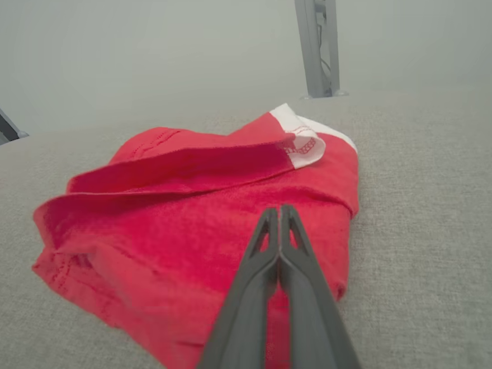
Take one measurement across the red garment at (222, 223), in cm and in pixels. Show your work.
Actual size ≈ 17.3 cm
Edge pixels: (65, 297), (356, 161)
Size in pixels = √((356 - 65)² + (297 - 161)²) = 321 px
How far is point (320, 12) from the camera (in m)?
0.504
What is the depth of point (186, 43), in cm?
58.1
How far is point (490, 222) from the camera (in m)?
0.146
